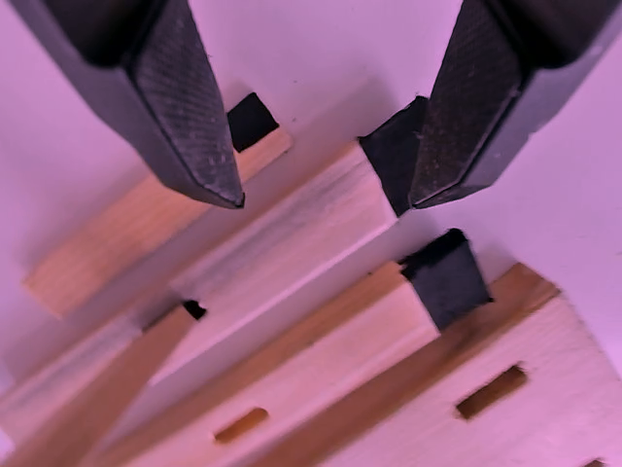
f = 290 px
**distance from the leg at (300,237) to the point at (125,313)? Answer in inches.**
3.1 inches or so.

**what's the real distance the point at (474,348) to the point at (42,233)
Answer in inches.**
That's roughly 7.6 inches.

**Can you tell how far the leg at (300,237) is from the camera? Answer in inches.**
Approximately 4.6 inches.

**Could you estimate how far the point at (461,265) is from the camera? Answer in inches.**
Somewhere near 4.9 inches.

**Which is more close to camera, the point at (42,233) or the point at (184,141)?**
The point at (184,141) is in front.

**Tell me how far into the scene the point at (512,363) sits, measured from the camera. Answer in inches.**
The depth is 5.0 inches.

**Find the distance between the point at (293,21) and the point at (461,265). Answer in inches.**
roughly 4.7 inches

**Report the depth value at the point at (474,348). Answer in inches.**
Around 5.0 inches.

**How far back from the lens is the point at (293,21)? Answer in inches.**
Roughly 4.5 inches from the viewpoint.

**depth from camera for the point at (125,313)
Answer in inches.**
I'd estimate 4.8 inches.

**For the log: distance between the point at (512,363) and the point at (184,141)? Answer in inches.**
Close to 6.0 inches.

